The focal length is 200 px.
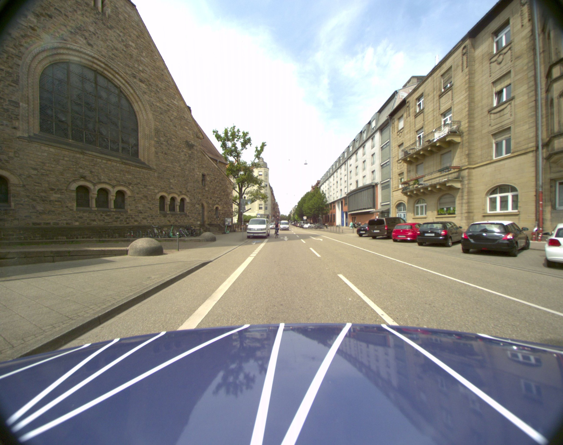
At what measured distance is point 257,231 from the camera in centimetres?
1799

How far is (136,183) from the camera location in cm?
1555

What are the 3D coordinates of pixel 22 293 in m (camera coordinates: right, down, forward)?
(-5.66, 1.50, 4.31)

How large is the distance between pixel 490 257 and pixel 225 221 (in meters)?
24.4

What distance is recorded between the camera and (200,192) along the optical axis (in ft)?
69.8

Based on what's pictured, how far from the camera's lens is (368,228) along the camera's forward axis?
17835 mm

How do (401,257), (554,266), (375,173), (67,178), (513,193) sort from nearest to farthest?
1. (554,266)
2. (401,257)
3. (67,178)
4. (513,193)
5. (375,173)

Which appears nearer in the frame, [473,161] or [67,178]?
[67,178]

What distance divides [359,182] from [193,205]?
100 feet

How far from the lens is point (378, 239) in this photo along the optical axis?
18.4 m

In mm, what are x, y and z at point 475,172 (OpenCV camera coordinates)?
(14642, -3940, 14988)

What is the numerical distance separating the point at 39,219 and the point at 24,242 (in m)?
1.36

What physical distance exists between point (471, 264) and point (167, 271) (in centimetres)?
1164

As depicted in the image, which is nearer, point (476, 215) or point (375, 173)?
point (476, 215)

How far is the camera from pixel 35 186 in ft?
35.9

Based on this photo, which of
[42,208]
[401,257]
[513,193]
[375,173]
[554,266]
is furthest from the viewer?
[375,173]

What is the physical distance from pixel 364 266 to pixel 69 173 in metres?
17.5

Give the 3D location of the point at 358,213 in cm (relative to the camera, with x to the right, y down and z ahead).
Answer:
(1489, -222, 3884)

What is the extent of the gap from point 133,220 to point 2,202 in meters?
5.98

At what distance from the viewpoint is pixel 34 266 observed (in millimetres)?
6260

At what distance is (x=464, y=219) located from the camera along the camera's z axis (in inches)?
611

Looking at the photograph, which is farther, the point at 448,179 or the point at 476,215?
the point at 448,179

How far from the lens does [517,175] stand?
1233 cm
